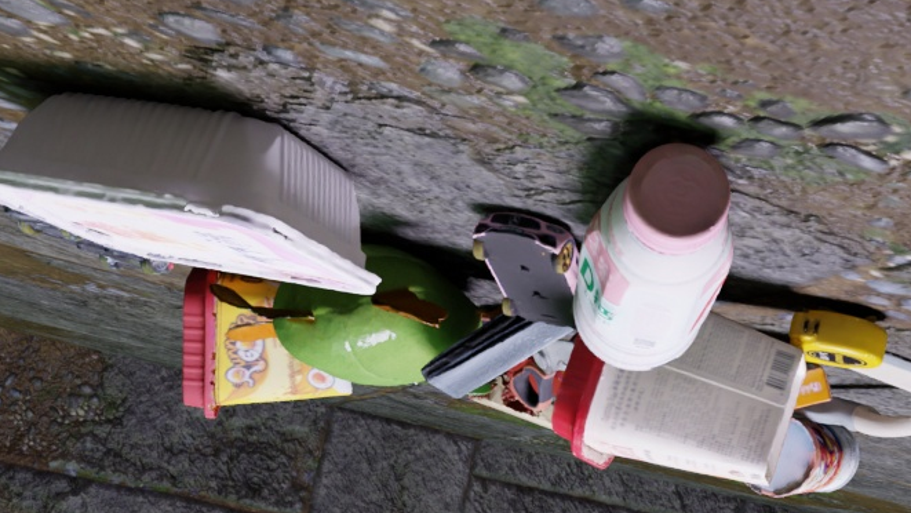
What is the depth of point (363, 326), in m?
0.811
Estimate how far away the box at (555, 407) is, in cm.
113.0
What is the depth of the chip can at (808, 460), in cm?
113.2
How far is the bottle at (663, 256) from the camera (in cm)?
57.0
